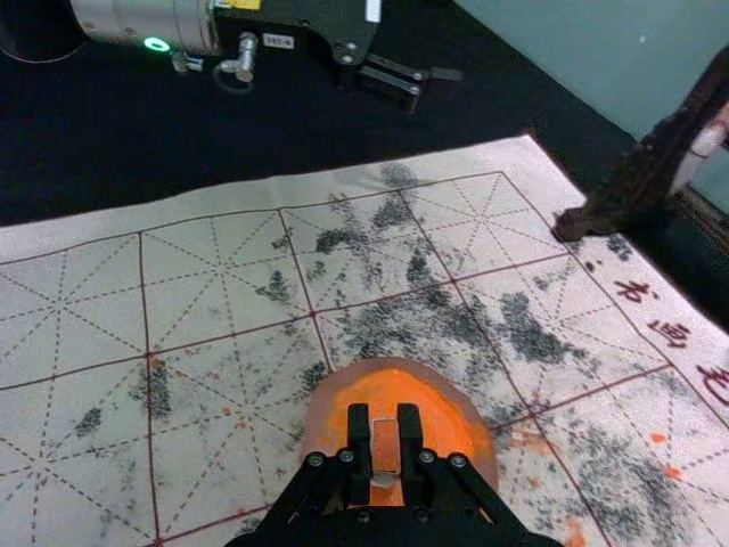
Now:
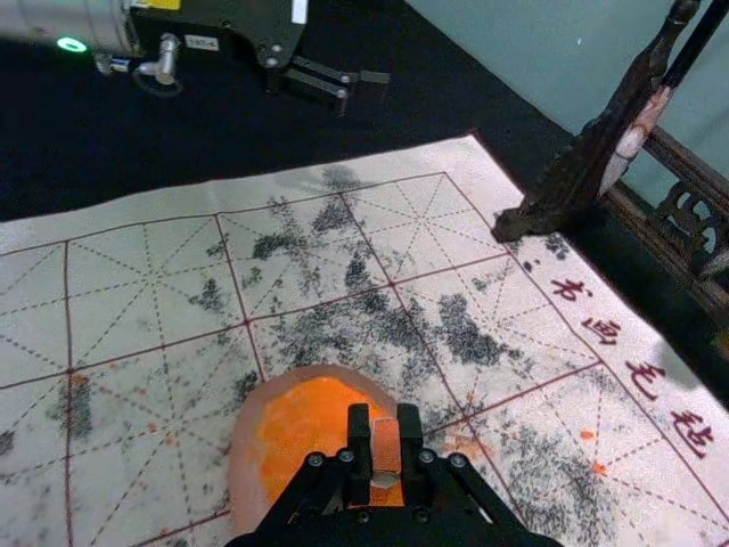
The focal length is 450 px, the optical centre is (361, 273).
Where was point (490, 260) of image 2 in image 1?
[551, 259]
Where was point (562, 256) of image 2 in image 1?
[624, 258]
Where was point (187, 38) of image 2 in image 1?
[264, 36]
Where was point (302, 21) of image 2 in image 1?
[376, 19]
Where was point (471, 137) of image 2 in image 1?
[527, 137]
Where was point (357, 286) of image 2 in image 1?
[418, 282]
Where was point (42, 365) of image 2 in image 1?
[122, 348]
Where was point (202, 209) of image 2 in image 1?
[265, 203]
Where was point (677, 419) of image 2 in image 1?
out of view
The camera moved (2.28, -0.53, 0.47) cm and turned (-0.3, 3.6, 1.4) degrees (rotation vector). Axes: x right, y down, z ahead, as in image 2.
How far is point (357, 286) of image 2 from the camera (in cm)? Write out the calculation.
In image 1: (418, 282)
Lens distortion: small
Corrected for the turn = (418, 282) rotated by (0.3, -3.6, -1.4) degrees = (390, 279)
Parallax in x = 390 - 357 = 33 px
Pixels from centre = 390 - 361 = 29 px
Depth = (focal length × move right - pixels from centre × move ahead) / parallax = (450 × 2.28 - 29 × 0.47) / 33 = (1026 - 13.63) / 33 = 1012.37 / 33 = 30.7 cm
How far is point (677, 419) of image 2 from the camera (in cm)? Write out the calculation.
In image 1: out of view, so can't triangulate
Estimated depth ≈ 25.5 cm
